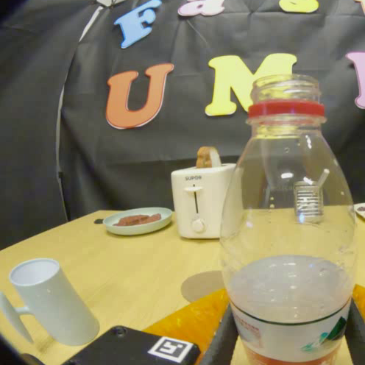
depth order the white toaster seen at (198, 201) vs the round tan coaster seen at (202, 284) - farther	The white toaster
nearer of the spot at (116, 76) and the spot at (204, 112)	The spot at (204, 112)
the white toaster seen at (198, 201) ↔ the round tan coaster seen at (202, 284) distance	8.4 inches
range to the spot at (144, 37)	38.4 inches
